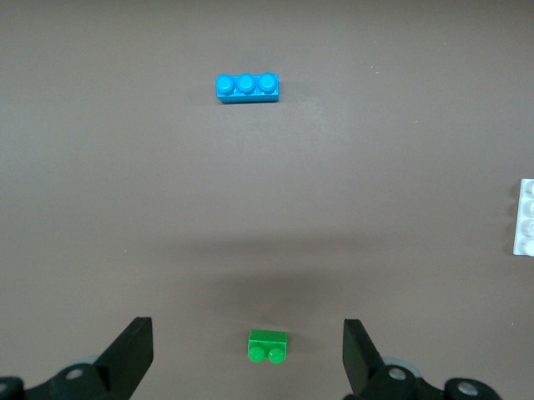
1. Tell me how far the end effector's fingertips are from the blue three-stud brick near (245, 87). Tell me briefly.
Estimated at 15.2 in.
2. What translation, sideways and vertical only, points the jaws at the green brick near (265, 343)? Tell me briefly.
0.1 in right and 7.7 in down in the tool frame.
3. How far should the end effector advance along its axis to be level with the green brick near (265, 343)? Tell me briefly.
The green brick near (265, 343): 13.5 in.
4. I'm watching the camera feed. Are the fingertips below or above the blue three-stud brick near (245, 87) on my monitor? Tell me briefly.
The fingertips appear below the blue three-stud brick near (245, 87) in the image.
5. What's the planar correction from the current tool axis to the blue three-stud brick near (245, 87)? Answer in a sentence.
To line the gripper up with the blue three-stud brick near (245, 87) in its own frame, it should move 1.0 in left and 8.0 in up.
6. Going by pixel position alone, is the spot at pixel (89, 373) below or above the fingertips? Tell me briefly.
The spot at pixel (89, 373) appears below the fingertips in the image.
